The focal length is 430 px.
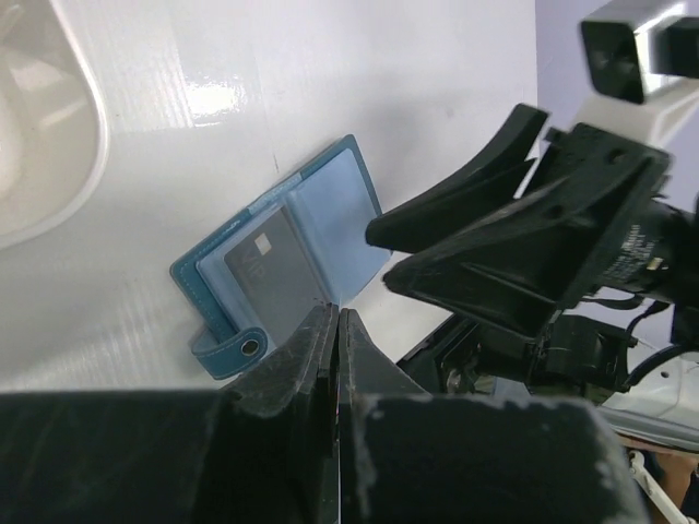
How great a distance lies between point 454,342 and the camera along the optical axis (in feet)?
1.50

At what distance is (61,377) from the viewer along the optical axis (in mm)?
182

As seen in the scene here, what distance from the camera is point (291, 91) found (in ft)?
0.88

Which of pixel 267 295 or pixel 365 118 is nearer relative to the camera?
pixel 267 295

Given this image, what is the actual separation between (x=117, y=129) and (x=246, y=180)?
0.07 metres

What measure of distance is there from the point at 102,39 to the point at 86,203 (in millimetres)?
72

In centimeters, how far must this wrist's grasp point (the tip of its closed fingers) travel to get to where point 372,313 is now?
20.4

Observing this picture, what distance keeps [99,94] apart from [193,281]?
96mm

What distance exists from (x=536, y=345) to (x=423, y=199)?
11.24 inches

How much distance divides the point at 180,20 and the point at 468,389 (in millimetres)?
438

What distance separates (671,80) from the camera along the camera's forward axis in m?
0.20

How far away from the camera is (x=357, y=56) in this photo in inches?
12.30

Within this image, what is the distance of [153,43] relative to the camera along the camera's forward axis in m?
0.20

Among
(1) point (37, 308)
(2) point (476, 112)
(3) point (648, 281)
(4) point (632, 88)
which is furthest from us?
(2) point (476, 112)

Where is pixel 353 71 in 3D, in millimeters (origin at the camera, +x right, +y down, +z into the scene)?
(-1, -142, 311)

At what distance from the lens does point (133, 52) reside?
0.20 m

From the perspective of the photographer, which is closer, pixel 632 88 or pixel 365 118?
pixel 632 88

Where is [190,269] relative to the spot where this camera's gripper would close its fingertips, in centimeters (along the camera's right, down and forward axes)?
(-8.1, -1.5, 7.3)

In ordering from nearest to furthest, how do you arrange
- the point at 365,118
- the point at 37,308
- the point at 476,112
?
the point at 37,308 < the point at 365,118 < the point at 476,112

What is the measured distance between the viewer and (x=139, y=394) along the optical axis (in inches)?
1.35

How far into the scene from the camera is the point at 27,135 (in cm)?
16.7

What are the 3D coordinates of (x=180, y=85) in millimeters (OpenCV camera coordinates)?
(-87, -91, 213)

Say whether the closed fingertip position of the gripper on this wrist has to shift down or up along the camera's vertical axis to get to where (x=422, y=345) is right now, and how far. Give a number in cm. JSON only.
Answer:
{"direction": "down", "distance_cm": 6.1}

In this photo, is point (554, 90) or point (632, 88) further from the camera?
point (554, 90)

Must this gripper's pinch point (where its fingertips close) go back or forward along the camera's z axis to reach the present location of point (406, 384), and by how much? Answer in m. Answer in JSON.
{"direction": "back", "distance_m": 0.068}

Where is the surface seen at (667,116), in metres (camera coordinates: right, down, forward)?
(0.146, -0.070, 0.197)

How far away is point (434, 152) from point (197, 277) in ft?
0.87
